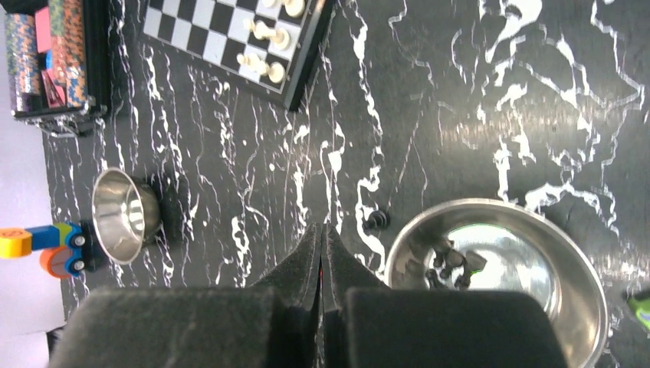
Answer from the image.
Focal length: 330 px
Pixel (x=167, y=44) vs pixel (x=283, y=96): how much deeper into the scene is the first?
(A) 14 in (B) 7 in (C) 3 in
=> C
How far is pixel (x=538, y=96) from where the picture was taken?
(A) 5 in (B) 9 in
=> B
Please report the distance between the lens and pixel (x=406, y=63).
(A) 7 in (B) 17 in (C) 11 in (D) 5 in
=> C
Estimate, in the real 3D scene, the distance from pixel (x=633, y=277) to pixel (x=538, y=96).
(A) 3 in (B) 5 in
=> B
